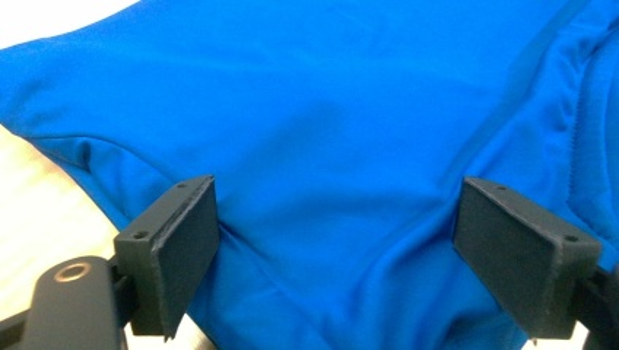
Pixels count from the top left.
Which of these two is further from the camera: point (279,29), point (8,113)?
Point (279,29) is farther.

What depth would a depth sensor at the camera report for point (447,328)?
Roughly 8.6 cm.

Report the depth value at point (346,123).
I'd say 12.4 cm.

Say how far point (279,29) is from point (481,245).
Approximately 12.8 cm.

